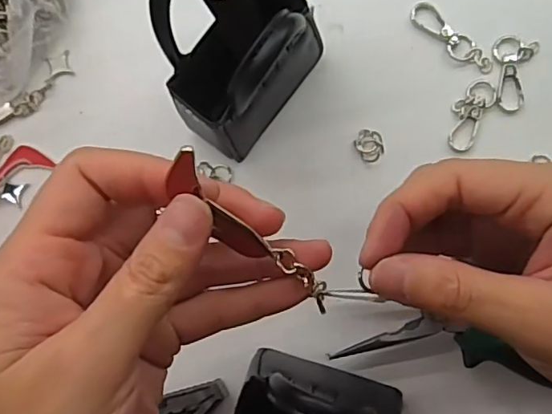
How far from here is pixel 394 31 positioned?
0.295m

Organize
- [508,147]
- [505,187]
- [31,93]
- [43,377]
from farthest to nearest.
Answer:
1. [31,93]
2. [508,147]
3. [505,187]
4. [43,377]

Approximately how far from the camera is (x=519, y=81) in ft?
0.926

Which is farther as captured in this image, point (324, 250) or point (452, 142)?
point (452, 142)

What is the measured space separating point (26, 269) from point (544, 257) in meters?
0.157

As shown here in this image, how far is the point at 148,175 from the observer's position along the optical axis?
17.3cm

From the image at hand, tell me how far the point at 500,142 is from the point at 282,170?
11.6cm

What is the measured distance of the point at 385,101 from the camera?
295 millimetres

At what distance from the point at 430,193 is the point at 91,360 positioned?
113mm

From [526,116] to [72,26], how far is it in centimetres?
24.7

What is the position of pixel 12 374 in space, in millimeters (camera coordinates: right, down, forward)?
(-69, 44, 149)

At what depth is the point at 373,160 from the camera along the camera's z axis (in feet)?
0.945

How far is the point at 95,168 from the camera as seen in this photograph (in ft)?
0.571

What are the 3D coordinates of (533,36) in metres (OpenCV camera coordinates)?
(0.135, -0.090, 0.283)

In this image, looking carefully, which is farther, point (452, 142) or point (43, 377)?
point (452, 142)

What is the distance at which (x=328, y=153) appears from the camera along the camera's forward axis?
0.976 ft

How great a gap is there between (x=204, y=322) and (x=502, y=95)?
19.5cm

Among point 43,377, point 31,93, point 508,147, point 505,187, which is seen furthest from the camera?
point 31,93

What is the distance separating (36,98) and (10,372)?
20.2cm

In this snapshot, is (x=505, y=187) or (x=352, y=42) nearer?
(x=505, y=187)

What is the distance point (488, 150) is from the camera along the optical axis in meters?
0.282

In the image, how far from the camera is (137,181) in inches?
6.85

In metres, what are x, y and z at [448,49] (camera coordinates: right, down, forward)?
(0.092, -0.083, 0.288)
